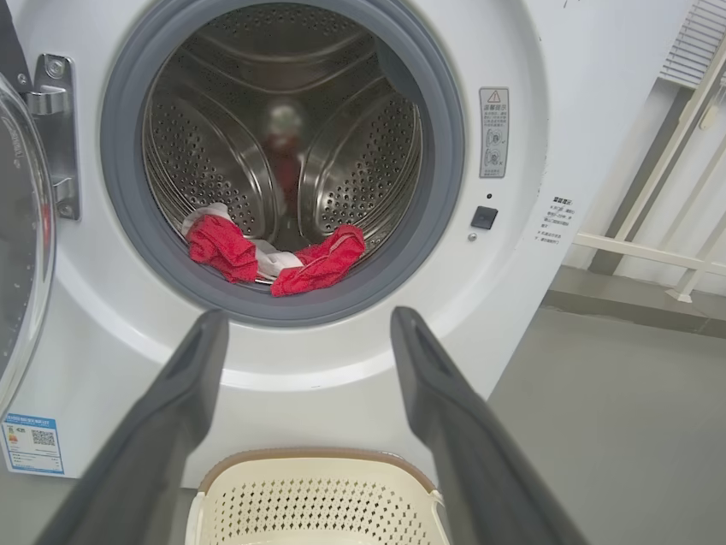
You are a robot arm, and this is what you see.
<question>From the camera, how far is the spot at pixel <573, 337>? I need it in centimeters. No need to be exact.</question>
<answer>121 centimetres.</answer>
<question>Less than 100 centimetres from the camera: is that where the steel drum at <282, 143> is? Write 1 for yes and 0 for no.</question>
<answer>1</answer>
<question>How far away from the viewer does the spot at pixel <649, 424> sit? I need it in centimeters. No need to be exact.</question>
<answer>97 centimetres.</answer>
